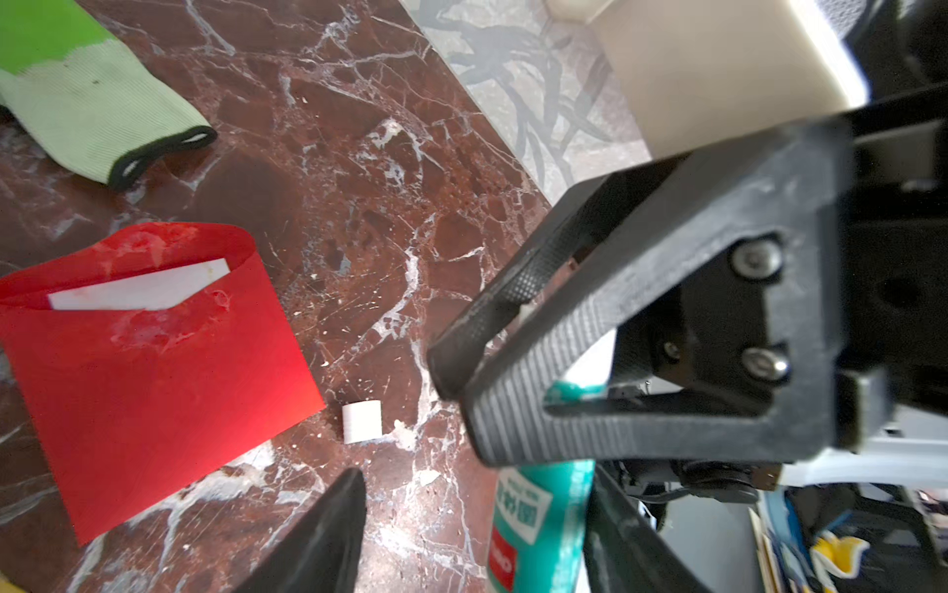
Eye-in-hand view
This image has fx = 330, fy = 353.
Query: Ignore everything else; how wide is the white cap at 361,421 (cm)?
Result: about 2.5 centimeters
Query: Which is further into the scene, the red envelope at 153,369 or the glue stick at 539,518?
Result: the red envelope
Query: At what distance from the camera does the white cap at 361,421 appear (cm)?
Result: about 21.3 centimeters
